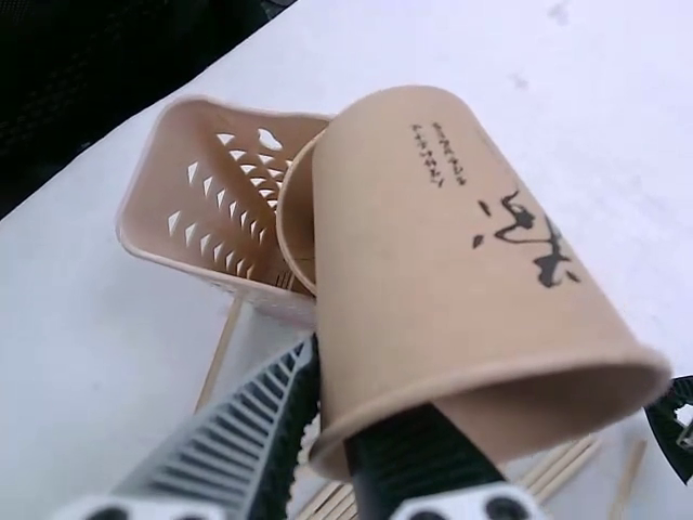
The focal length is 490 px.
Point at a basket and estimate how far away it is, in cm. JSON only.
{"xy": [198, 206], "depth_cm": 25.5}
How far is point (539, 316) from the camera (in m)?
0.088
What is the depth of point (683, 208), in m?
0.322
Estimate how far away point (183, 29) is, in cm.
66.1
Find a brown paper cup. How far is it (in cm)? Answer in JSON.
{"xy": [458, 302], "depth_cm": 9.3}
